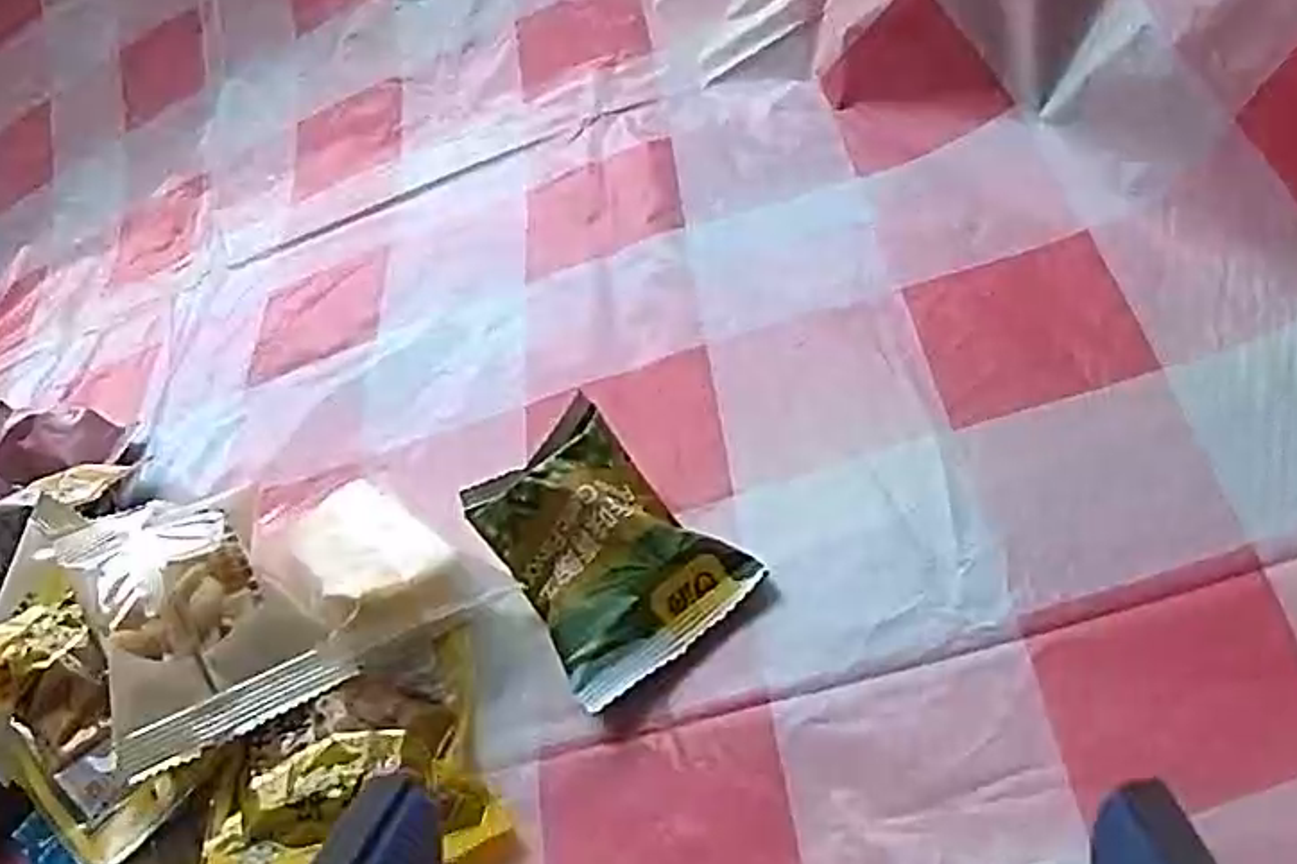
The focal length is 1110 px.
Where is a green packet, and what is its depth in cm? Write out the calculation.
Position in the image: (618, 579)
Endpoints: (527, 463), (685, 651)
Size in the image = sqrt((685 - 527)^2 + (651 - 463)^2) = 246 px
True size ≈ 5.8 cm
Distance from the camera = focal length * true size / size in the image = 1110 * 5.8 / 246 = 26.2 cm
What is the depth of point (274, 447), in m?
0.334
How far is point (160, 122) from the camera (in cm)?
47.4
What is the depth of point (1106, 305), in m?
0.278
